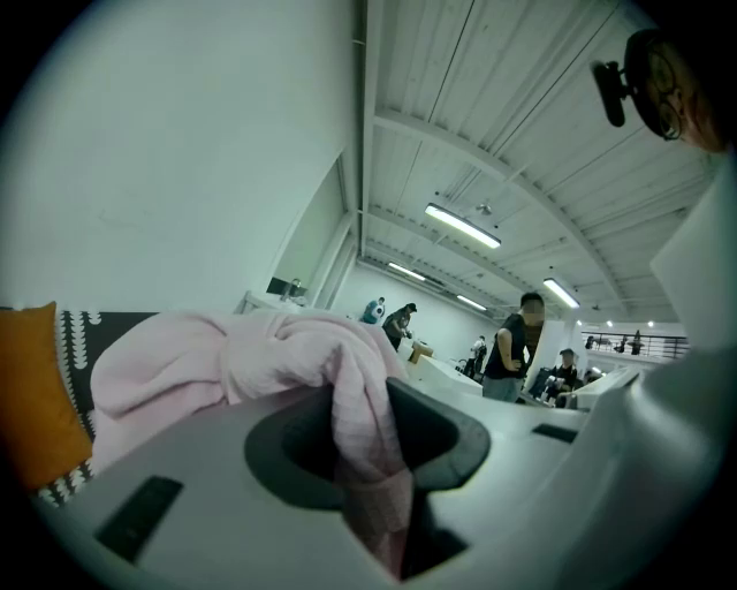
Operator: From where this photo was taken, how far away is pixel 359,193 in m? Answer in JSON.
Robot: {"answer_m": 2.62}
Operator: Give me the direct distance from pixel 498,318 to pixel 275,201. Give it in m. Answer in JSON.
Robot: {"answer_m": 5.83}
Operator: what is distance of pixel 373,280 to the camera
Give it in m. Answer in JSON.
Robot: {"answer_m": 4.43}
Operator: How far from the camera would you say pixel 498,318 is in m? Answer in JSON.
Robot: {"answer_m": 4.45}
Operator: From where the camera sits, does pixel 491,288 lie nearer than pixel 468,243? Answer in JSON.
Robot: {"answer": false}
